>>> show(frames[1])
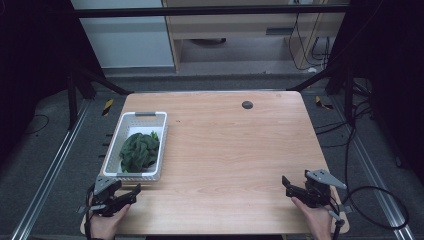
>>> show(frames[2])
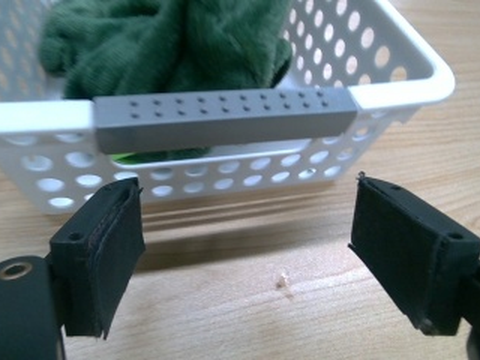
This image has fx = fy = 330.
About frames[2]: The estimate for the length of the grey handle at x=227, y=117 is 7.9 centimeters.
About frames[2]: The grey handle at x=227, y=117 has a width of 1.6 centimeters.
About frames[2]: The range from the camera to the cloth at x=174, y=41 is 13.9 centimeters.
